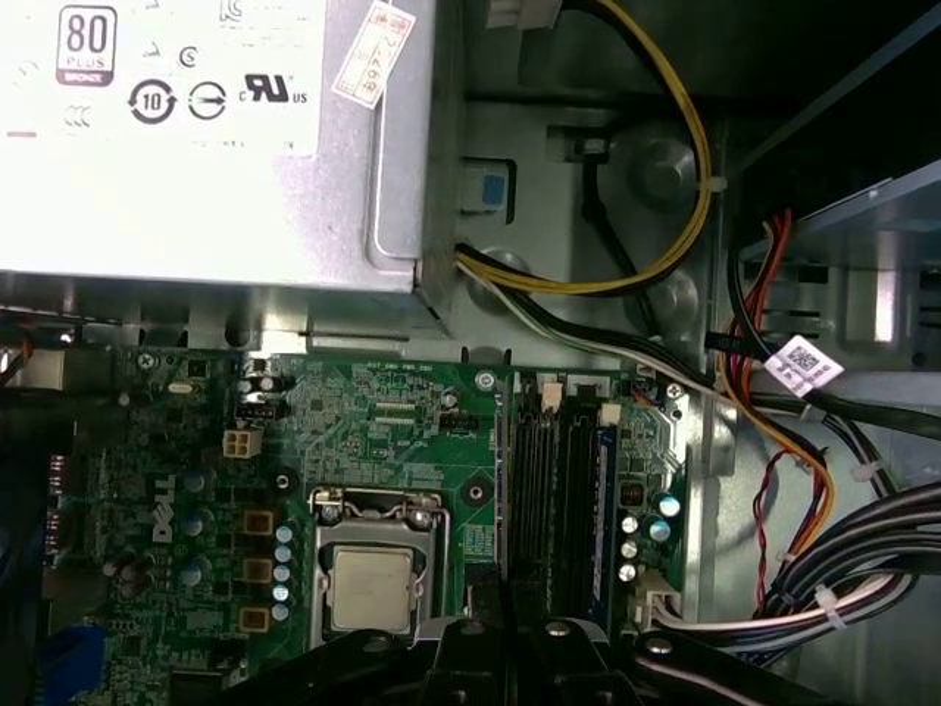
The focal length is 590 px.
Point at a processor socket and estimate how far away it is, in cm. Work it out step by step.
Pixel: (369, 581)
Edges: (313, 567), (444, 567)
Size in pixels = 444 - 313 = 131 px
Physical size: about 4.9 cm
Distance from the camera = focal length * physical size / size in pixels = 590 * 4.9 / 131 = 22.1 cm
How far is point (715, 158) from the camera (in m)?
0.231
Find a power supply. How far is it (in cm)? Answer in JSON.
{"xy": [193, 133], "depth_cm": 8.5}
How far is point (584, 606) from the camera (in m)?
0.215
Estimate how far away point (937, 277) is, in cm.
22.9
